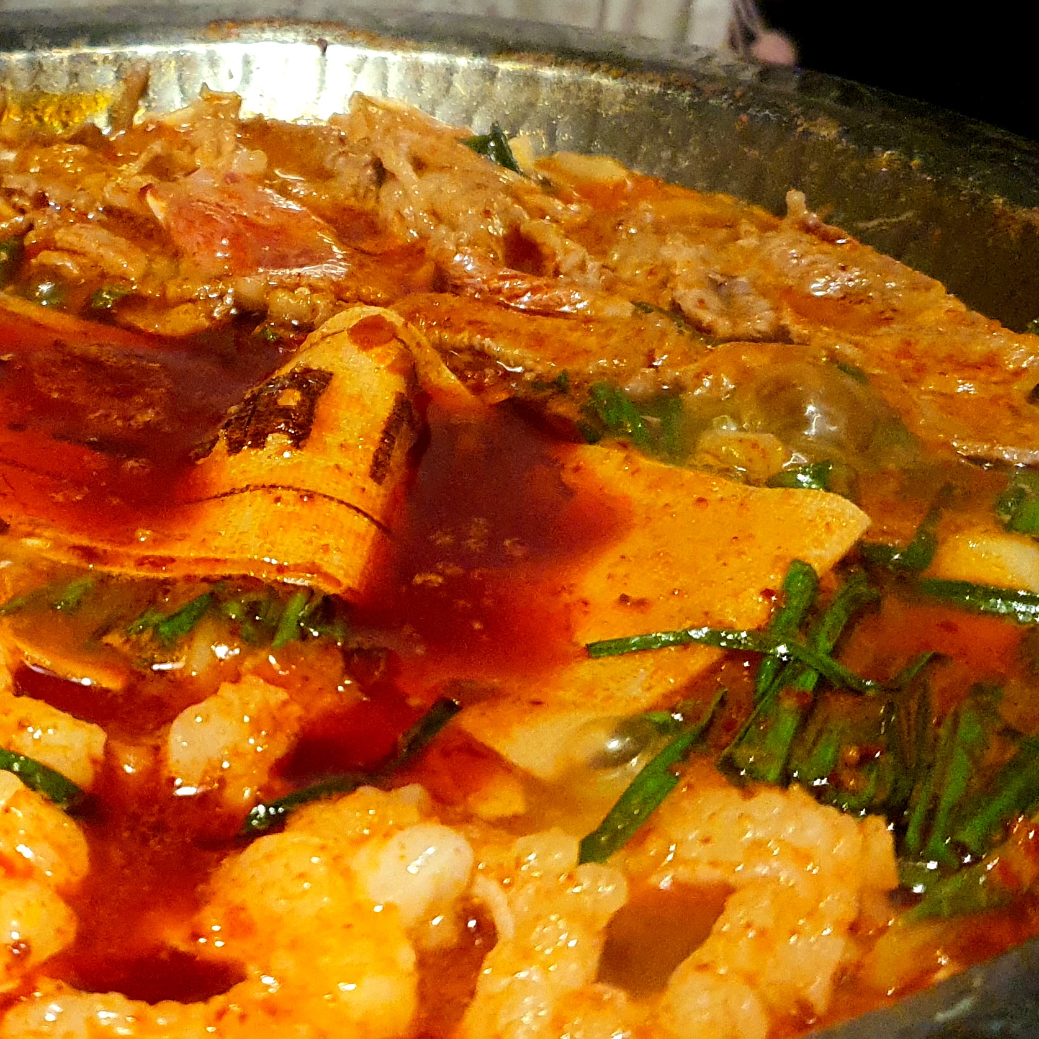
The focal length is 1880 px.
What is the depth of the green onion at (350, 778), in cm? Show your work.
Edges: (244, 832), (458, 708)
Real size ≈ 2.7 cm
Apparent size = √((458 - 244)² + (832 - 708)²) = 247 px
Depth = focal length × real size / apparent size = 1880 × 2.7 / 247 = 20.6 cm
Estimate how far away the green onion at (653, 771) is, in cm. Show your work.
Edges: (728, 691), (583, 863)
Real size ≈ 2.4 cm
Apparent size = √((728 - 583)² + (863 - 691)²) = 225 px
Depth = focal length × real size / apparent size = 1880 × 2.4 / 225 = 20.1 cm
